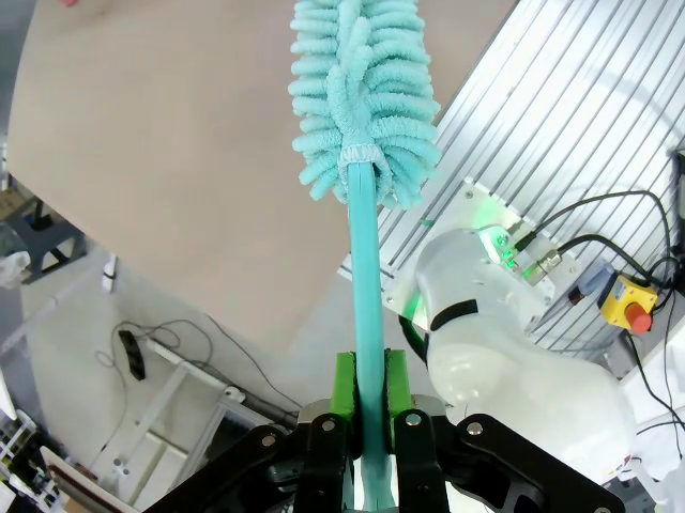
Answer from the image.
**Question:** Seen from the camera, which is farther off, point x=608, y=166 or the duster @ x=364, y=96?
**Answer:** It's point x=608, y=166.

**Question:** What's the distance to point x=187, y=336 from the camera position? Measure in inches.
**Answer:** Roughly 69.6 inches from the viewpoint.

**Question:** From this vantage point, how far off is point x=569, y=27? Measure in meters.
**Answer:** The depth is 0.394 meters.

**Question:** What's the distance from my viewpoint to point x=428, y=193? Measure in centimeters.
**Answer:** Somewhere near 53.9 centimeters.

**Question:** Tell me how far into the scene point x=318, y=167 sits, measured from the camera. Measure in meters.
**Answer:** Depth: 0.143 meters.

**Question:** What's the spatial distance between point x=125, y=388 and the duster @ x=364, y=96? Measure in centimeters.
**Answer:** 259.0 centimeters

